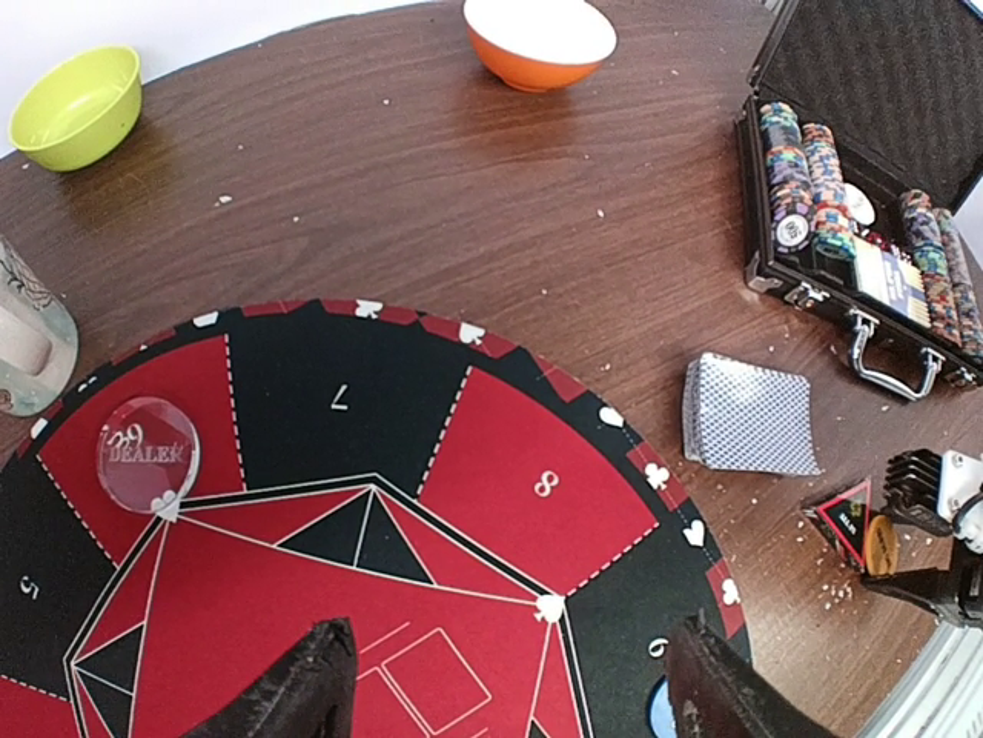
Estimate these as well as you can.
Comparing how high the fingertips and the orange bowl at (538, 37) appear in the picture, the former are lower.
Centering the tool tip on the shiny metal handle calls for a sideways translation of 27 cm to the right.
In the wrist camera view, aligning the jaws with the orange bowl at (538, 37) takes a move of 2 cm to the right and 19 cm up.
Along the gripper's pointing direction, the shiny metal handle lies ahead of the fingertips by 26 cm.
